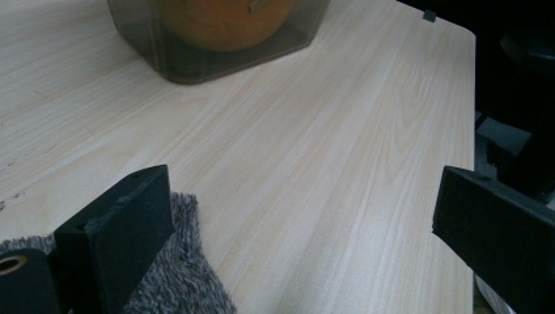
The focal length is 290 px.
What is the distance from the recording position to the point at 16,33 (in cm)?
25.2

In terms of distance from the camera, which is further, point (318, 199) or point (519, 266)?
point (318, 199)

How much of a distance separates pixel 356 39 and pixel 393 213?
264 millimetres

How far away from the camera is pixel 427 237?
0.647 ft

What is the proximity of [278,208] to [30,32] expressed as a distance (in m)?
0.279

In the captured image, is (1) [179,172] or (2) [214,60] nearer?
(1) [179,172]

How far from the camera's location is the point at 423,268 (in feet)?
0.594

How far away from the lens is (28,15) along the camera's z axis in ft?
0.898

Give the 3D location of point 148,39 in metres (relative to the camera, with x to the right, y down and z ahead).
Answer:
(-0.105, -0.096, 0.231)

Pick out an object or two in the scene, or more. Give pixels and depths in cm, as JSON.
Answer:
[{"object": "grey fuzzy cloth", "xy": [172, 291], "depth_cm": 13.5}]

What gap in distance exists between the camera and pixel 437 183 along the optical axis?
0.234 meters

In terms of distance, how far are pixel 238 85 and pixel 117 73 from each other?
0.105m

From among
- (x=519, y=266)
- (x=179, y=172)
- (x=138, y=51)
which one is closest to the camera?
(x=519, y=266)

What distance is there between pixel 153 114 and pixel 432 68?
1.119 ft

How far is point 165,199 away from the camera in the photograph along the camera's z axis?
83 mm

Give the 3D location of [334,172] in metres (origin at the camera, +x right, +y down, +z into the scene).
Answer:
(0.044, 0.012, 0.220)

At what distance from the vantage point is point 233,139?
22.1 cm

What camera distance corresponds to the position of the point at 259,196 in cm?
19.3
